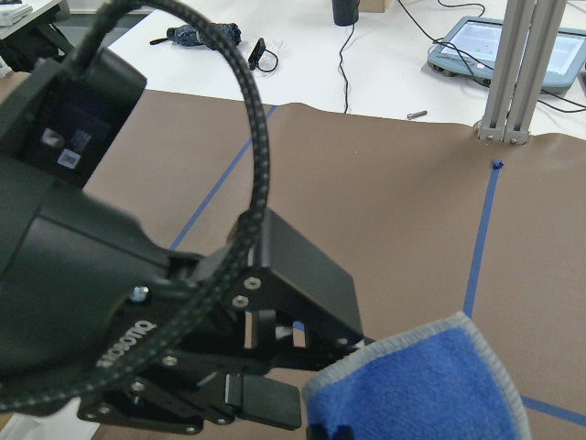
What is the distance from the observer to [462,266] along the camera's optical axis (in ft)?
1.691

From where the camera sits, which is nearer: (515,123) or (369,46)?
(515,123)

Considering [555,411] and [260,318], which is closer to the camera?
[260,318]

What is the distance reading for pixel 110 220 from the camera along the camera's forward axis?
0.445ft

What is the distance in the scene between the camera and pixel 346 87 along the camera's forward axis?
988 mm

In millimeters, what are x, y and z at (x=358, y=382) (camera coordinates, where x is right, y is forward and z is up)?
(27, 176, -68)

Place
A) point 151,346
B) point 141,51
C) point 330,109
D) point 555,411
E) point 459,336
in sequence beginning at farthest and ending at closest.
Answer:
point 141,51, point 330,109, point 555,411, point 459,336, point 151,346

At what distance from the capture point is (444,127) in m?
0.682

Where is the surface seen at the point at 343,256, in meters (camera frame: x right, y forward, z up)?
(0.065, 0.556, -0.049)

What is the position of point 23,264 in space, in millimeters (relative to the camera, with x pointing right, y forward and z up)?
(-75, 117, -13)

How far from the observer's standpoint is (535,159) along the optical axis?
60.6 centimetres

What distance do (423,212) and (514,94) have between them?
0.659ft

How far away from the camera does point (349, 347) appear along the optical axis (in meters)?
0.172

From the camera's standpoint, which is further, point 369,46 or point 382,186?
point 369,46

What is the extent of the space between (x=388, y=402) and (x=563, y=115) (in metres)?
0.822

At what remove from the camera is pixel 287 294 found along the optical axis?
0.141 metres

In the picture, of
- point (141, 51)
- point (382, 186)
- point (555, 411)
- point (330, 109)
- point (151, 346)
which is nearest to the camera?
point (151, 346)

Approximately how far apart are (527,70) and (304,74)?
0.603m

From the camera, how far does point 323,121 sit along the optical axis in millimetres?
748

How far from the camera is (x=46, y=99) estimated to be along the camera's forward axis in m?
0.162

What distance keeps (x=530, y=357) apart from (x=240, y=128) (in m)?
0.574

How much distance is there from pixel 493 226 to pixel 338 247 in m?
0.201

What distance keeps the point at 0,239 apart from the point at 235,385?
12.8cm
